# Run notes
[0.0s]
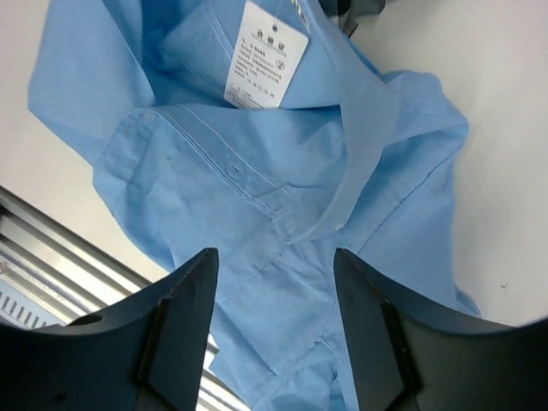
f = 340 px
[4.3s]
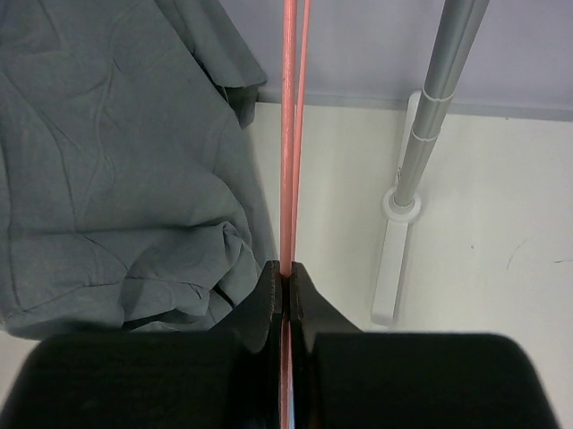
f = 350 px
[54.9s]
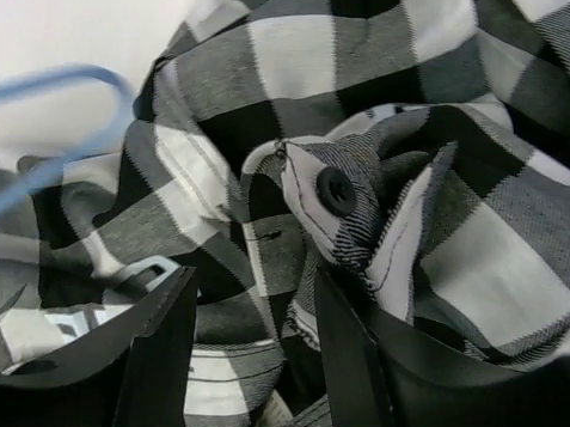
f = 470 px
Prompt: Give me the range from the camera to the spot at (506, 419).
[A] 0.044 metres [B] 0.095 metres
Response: A

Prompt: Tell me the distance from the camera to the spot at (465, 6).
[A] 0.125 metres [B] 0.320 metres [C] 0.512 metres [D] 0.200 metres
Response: D

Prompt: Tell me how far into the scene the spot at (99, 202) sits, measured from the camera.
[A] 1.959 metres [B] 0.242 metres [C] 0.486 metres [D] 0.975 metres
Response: B

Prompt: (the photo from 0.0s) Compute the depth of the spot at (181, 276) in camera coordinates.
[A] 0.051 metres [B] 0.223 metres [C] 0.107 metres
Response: C

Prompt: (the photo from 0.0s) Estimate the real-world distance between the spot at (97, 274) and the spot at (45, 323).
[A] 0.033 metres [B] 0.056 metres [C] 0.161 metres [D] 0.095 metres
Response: D

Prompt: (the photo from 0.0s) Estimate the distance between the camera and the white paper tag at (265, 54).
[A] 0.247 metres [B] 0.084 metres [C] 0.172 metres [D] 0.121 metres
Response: A

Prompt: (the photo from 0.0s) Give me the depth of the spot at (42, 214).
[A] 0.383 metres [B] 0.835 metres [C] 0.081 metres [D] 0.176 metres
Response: A

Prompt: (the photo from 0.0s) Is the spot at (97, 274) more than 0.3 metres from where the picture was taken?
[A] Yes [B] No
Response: A

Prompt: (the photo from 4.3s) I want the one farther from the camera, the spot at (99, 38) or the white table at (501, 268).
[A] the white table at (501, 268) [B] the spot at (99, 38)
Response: A

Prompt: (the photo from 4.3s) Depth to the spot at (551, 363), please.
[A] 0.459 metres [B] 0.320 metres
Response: A

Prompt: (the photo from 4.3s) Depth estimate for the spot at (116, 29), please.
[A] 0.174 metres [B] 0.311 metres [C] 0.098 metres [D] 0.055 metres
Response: B

